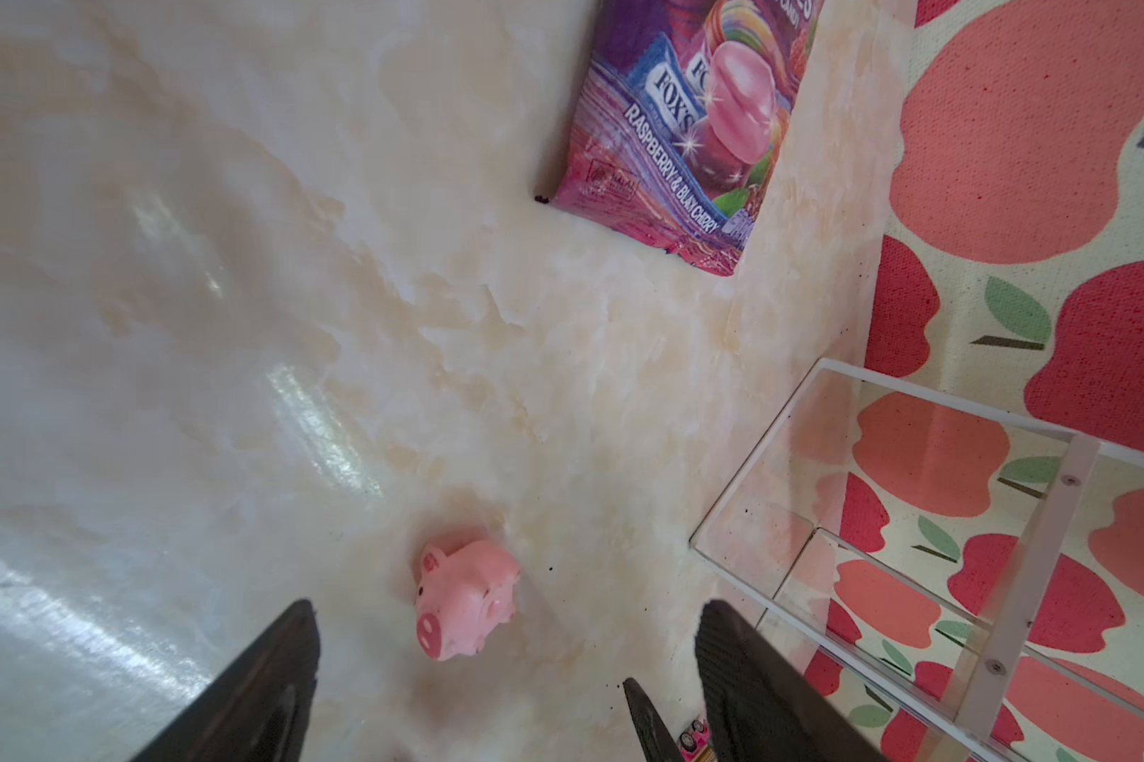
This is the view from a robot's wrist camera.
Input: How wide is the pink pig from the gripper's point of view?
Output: 3.8cm.
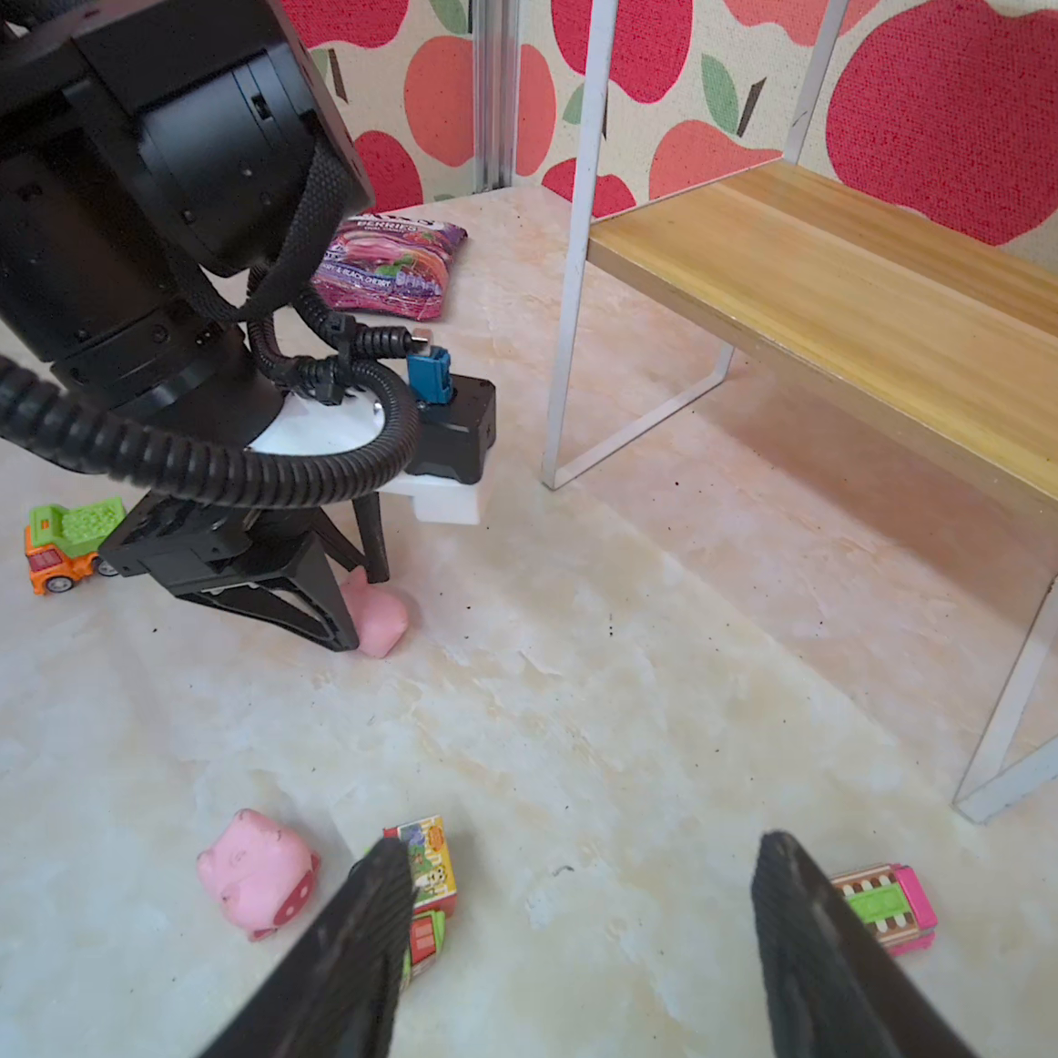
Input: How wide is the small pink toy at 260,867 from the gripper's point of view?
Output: 4.1cm.
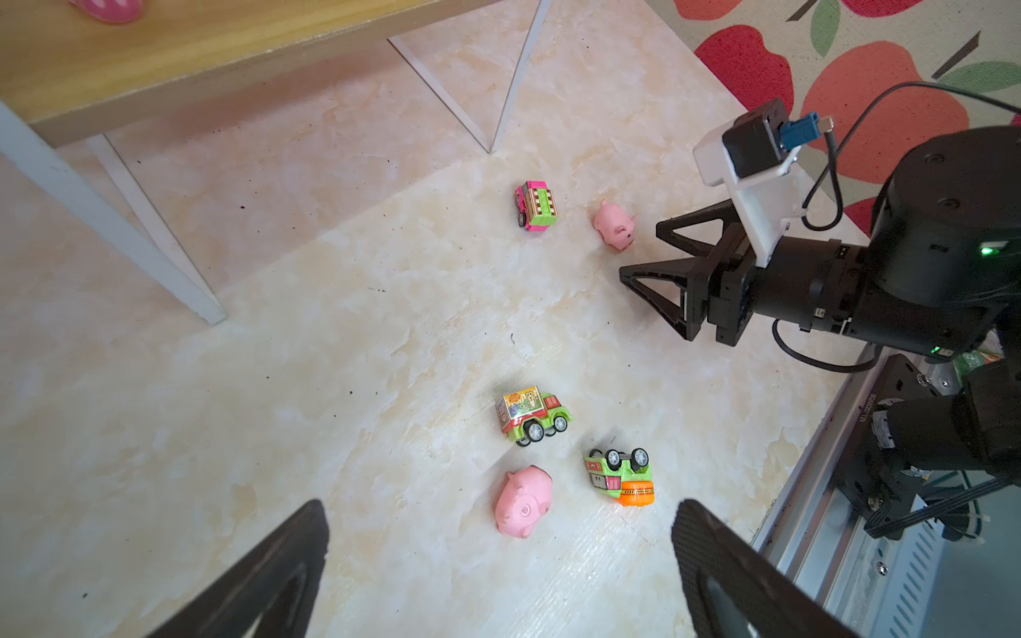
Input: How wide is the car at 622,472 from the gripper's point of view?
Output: 4.7cm.
